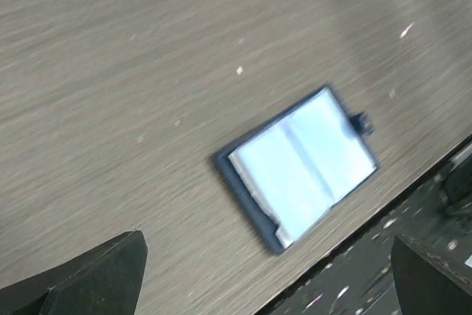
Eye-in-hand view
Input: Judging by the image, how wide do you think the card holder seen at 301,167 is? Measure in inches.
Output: ~3.9 inches
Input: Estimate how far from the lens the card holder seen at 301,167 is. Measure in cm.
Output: ~39.3 centimeters
